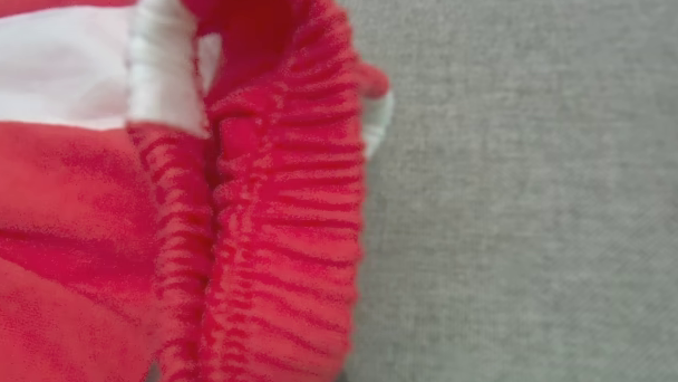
Identify the one closer to the camera: pixel (485, 131) or pixel (297, 117). pixel (297, 117)
Along the viewing direction, how far away is pixel (299, 315), in cm? Number only. 7.3
Is the separation between pixel (189, 255) and the camera under 4 cm? Write 1 for yes and 0 for no. 0
Next, the distance between pixel (297, 117) and pixel (299, 315). [cm] Number only. 2.9
Is pixel (255, 126) nearer the camera than pixel (543, 155), or is it the reverse? pixel (255, 126)
Find the depth of pixel (455, 312). [cm] Number only. 9.3
